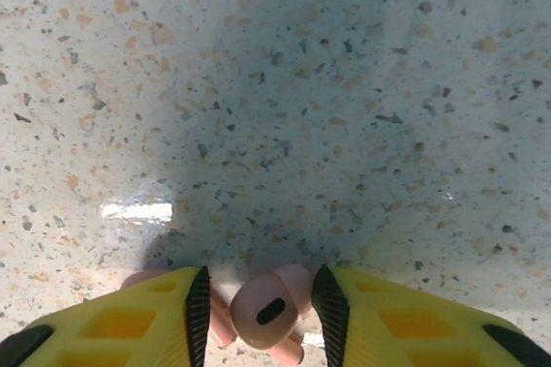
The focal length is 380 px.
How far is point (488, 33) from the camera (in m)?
0.072
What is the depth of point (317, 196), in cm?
8.8
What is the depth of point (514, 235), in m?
0.085
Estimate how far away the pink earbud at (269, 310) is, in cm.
9.2
